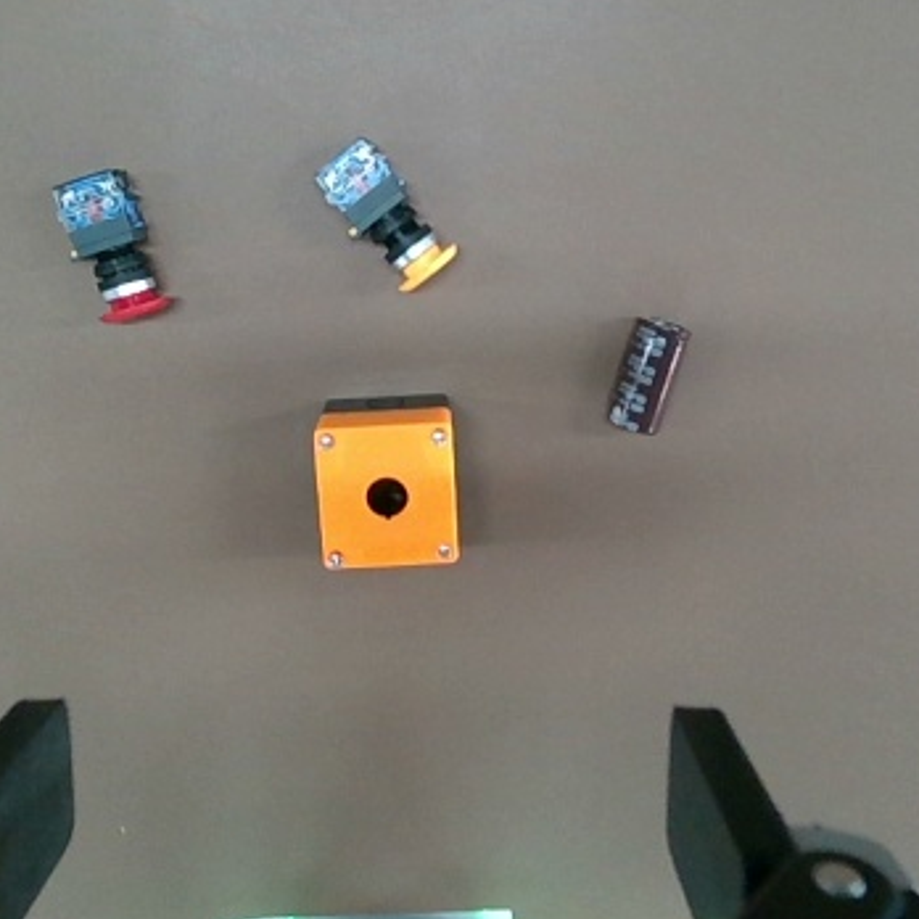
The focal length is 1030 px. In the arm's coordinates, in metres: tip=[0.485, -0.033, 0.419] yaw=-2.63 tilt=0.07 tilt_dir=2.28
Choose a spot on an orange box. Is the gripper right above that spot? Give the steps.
Orange box: at (384, 447)
Spot straight below the gripper: (410, 326)
Gap right in the image ≈ -0.014 m
Gap up in the image ≈ -0.053 m
Image right, in the arm's axes = (cos(yaw), sin(yaw)) = (cos(-2.63), sin(-2.63)) = (-0.872, -0.490)
Image up, in the arm's axes = (-sin(yaw), cos(yaw)) = (0.490, -0.872)
Move = gap right × image right + gap up × image up = -0.014 × (-0.872, -0.490) + (-0.053) × (0.490, -0.872) = (-0.014, 0.053) m
Goal = tip + move = (0.485, -0.033) + (-0.014, 0.053) = (0.471, 0.020) m
Distance to move = √((-0.014)² + 0.053²) = 0.055 m
Lined up (within 0.02 m)? 0.055 ≥ 0.02, so no
